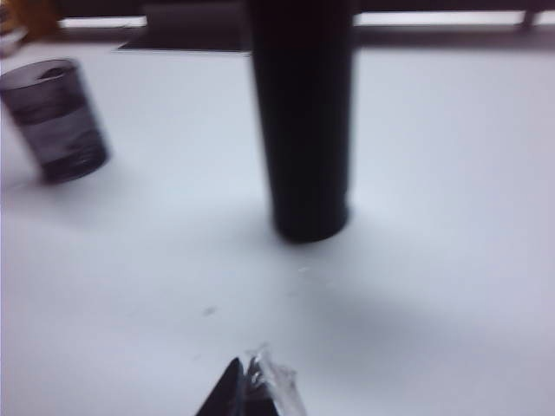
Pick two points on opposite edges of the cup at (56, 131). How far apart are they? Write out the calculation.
True size ≈ 12.4 cm
Edges: (32, 63), (74, 179)
Size in pixels = √((74 − 32)² + (179 − 63)²) = 123 px
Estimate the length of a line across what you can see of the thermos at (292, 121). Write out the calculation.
True size ≈ 5.5 cm
Edges: (260, 121), (349, 121)
Size in pixels = 349 − 260 = 89 px
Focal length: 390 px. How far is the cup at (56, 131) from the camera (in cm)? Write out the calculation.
Distance from the camera = focal length × true size ÷ size in pixels = 390 × 12.4 ÷ 123 = 39.3 cm
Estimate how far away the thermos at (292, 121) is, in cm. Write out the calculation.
Distance from the camera = focal length × true size ÷ size in pixels = 390 × 5.5 ÷ 89 = 24.1 cm
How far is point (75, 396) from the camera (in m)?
0.219
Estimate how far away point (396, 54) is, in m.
0.559
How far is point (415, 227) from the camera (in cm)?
29.2
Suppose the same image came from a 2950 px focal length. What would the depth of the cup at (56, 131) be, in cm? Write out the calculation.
Distance from the camera = focal length × true size ÷ size in pixels = 2950 × 12.4 ÷ 123 = 297.4 cm
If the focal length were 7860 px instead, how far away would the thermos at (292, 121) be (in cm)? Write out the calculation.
Distance from the camera = focal length × true size ÷ size in pixels = 7860 × 5.5 ÷ 89 = 485.7 cm
